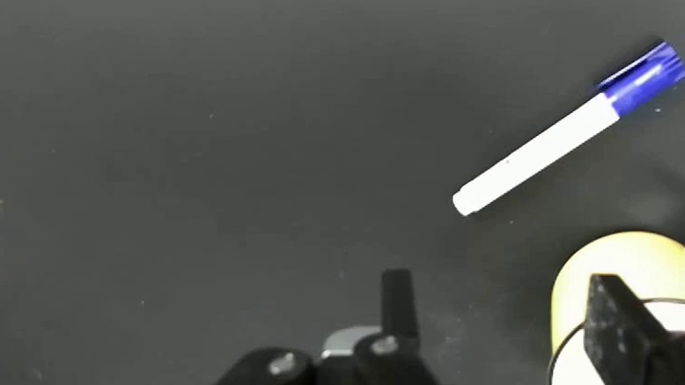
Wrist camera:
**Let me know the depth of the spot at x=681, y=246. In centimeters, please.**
35.7 cm

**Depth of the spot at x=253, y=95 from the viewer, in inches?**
15.4 in

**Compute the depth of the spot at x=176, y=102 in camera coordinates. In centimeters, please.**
40.4 cm

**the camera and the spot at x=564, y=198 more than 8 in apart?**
yes

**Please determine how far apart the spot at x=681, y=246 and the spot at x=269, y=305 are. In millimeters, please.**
253 mm

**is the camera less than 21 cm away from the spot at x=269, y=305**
no

